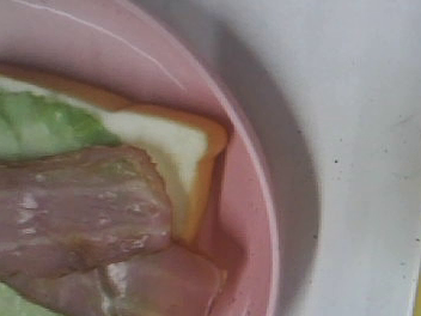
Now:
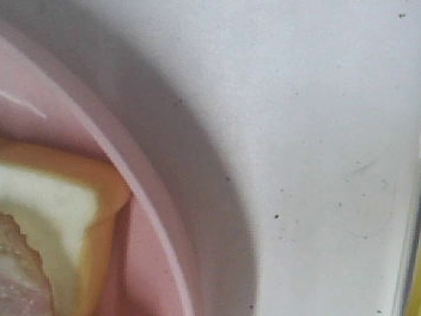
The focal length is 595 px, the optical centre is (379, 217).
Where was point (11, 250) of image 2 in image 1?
[143, 176]
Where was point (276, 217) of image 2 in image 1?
[336, 162]
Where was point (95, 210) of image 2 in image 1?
[204, 147]
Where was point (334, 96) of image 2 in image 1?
[381, 63]
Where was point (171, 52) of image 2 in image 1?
[259, 33]
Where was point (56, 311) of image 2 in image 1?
[173, 226]
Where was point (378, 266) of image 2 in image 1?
[417, 201]
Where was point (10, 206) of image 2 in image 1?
[143, 144]
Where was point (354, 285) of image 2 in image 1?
[398, 217]
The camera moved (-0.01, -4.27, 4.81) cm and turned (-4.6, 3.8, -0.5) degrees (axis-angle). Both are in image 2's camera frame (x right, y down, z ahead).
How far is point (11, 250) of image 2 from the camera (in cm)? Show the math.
In image 1: (143, 176)
Lens distortion: too large to triangulate
Depth by eye ~ 16.7 cm
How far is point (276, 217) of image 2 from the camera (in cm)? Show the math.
In image 1: (336, 162)
Lens distortion: small
With the camera's turn undone = (336, 162) rotated by (4.6, -3.8, 0.5) degrees = (296, 112)
Shift in y = 112 - 217 = -105 px
Pixels from centre = 112 - 217 = -105 px
Depth = (focal length * move down - pixels from centre * move ahead) / shift = (595 * (-4.27) - (-105) * 4.81) / (-105) = (-2540.65 - (-505.05)) / (-105) = -2035.6 / (-105) = 19.4 cm
